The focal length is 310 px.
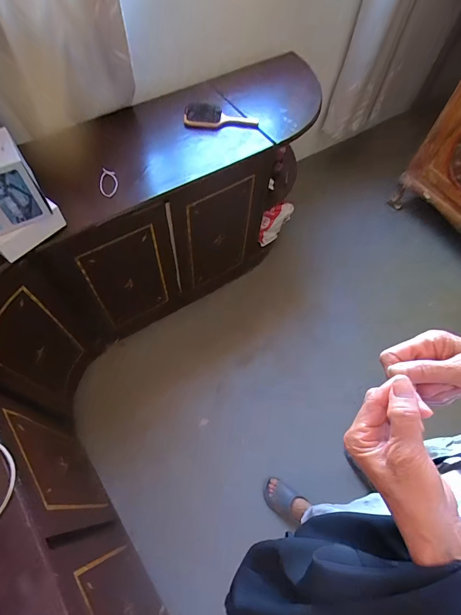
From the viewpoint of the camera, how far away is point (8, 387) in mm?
768

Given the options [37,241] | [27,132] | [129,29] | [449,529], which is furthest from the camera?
[129,29]

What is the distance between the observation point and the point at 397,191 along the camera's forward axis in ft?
7.138

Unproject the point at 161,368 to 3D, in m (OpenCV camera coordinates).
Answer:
(-0.328, 0.301, 1.419)

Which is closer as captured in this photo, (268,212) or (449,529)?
(449,529)

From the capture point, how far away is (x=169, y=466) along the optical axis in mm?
1348

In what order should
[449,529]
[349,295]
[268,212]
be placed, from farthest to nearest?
[349,295] > [268,212] > [449,529]

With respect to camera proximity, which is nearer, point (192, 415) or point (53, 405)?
point (53, 405)

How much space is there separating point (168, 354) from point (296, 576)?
1168 mm

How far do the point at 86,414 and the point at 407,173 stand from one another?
2.213 meters

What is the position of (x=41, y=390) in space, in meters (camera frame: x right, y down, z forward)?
(-0.591, 0.268, 0.920)

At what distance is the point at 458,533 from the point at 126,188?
4.479ft

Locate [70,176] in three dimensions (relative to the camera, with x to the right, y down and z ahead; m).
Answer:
(-0.615, -0.475, 1.268)

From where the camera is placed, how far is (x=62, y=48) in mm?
903

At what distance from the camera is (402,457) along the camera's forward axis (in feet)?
0.770

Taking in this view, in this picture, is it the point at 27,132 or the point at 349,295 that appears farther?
the point at 349,295

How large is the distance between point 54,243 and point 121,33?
548mm

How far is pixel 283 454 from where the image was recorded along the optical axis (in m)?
1.436

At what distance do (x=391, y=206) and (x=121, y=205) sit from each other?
1.724 metres

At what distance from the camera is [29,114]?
1.031m

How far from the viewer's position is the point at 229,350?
4.951 feet

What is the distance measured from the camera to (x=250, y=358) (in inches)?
59.42

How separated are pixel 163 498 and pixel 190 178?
1.296 m
